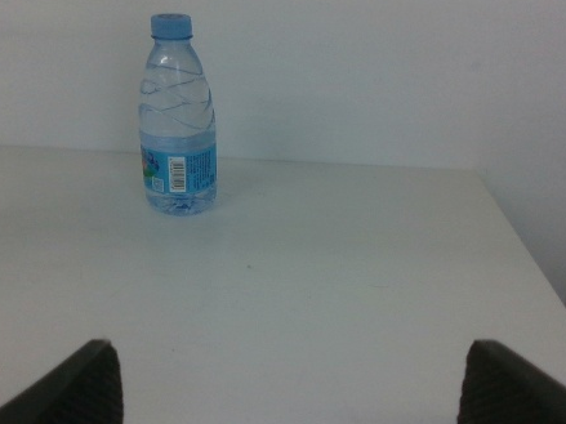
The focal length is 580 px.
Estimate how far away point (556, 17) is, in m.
0.57
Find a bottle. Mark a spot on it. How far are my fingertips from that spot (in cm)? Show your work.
Where the fingertips would meet: pixel (296, 378), depth: about 11.9 cm
Bottle: pixel (177, 117), depth: about 48.3 cm
Ahead = object depth - fingertip depth = 48.3 - 11.9 = 36.4 cm
Right of the fingertips: about -7.8 cm
Down from the fingertips: about -11.9 cm
Total distance = sqrt(ahead^2 + right^2 + down^2) = sqrt(36.4^2 + (-7.8)^2 + (-11.9)^2) = 39.1 cm
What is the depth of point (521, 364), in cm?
10.3
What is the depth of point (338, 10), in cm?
57.8
